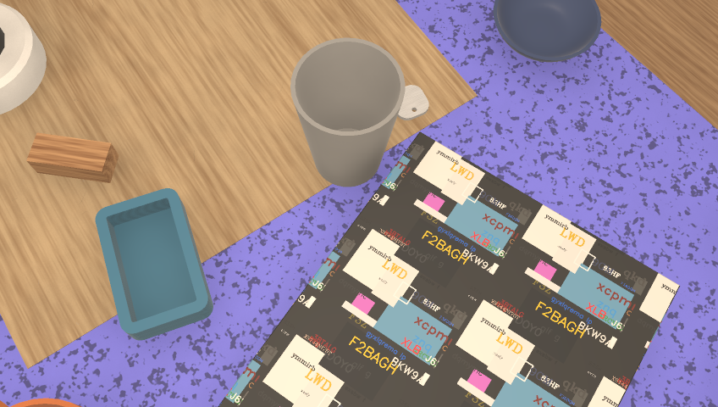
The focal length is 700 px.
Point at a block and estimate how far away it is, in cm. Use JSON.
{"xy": [73, 158], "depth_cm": 51.4}
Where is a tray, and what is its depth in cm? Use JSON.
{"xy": [153, 264], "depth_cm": 50.1}
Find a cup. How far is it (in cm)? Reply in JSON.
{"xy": [347, 103], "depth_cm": 51.9}
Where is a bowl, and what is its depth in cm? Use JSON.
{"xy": [548, 27], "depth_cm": 58.8}
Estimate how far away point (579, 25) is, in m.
0.583
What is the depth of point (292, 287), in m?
0.500
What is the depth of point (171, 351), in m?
0.481
